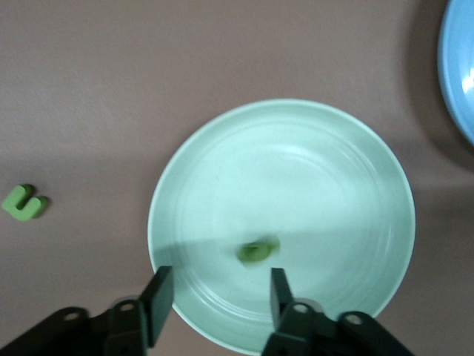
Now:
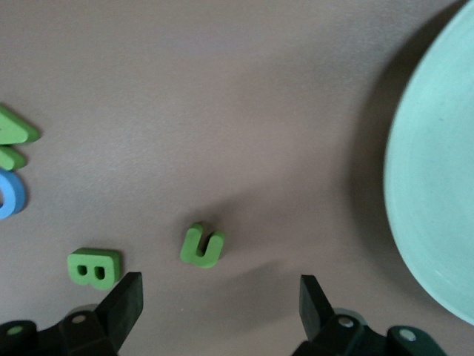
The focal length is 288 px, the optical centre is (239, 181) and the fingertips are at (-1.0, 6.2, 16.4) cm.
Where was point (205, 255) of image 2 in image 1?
[23, 210]
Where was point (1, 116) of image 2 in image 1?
out of view
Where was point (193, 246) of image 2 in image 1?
[15, 200]
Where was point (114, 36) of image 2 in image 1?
out of view
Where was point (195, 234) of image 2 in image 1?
[21, 191]
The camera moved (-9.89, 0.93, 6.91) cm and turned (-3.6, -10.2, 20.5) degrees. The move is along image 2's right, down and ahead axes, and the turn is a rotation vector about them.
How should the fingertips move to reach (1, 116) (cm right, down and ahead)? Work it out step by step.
In image 1: out of view, so can't triangulate
Estimated depth ≈ 16.5 cm
Right of the camera ≈ -13.8 cm
Down from the camera ≈ -3.8 cm
Offset = (right, down, depth) - fingertips = (-13.8, -3.8, 16.5) - (-1.0, 6.2, 16.4) = (-12.8, -10.0, 0.1) cm
Is that point where the fingertips would close? no
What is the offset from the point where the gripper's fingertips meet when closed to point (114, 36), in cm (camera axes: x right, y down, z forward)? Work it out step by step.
In image 1: out of view, so can't triangulate
Estimated depth ≈ 15.9 cm
Right of the camera = (x - centre x) × depth / focal length = (114 - 239) × 15.9 / 288 = -6.9 cm
Down from the camera = (y - centre y) × depth / focal length = (36 - 181) × 15.9 / 288 = -8.0 cm
Offset = (right, down, depth) - fingertips = (-6.9, -8.0, 15.9) - (-1.0, 6.2, 16.4) = (-5.9, -14.2, -0.5) cm
Is that point where the fingertips would close? no
